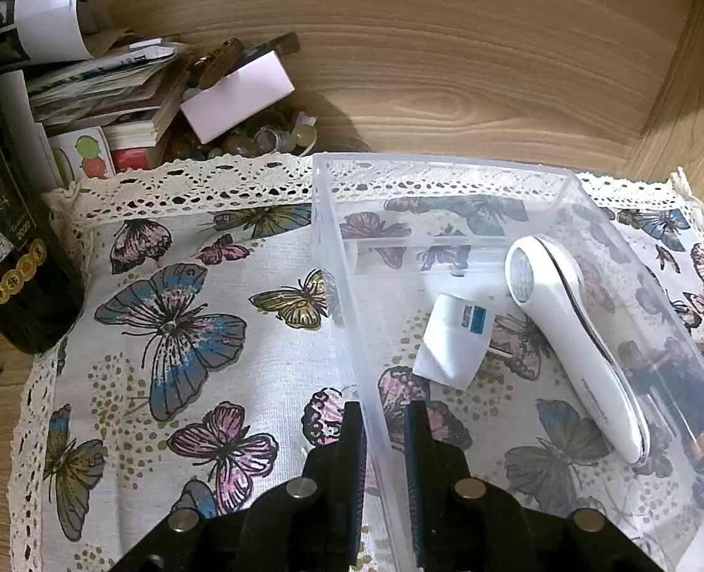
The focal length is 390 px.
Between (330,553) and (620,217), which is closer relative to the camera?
(330,553)

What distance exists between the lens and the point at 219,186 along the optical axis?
231 millimetres

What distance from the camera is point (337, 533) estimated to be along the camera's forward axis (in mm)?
67

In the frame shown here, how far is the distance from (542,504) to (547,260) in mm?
133

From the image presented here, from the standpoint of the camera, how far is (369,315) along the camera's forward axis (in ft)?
0.706

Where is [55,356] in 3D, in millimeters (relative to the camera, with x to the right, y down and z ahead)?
(-180, 37, 179)

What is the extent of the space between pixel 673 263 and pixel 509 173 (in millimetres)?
242

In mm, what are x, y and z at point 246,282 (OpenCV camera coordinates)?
(-62, -3, 220)

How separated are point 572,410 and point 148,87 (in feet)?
1.005

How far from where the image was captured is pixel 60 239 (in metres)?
0.204

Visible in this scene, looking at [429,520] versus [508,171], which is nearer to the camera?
[429,520]

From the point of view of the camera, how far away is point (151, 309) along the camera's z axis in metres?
0.197

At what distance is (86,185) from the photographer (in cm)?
19.6

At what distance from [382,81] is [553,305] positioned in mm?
239

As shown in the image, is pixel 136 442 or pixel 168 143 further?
pixel 168 143

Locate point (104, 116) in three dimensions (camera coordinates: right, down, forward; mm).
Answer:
(-145, -100, 174)

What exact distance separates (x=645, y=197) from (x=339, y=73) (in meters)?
0.347

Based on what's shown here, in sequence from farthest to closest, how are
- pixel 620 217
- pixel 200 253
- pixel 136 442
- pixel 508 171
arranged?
pixel 620 217 → pixel 200 253 → pixel 508 171 → pixel 136 442

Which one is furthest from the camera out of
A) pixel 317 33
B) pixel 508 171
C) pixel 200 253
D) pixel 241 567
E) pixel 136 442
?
pixel 317 33

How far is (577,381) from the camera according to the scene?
178 millimetres

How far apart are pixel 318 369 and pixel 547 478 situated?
128 millimetres

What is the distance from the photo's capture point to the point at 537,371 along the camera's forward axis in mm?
197

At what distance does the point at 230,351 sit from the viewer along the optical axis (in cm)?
19.0
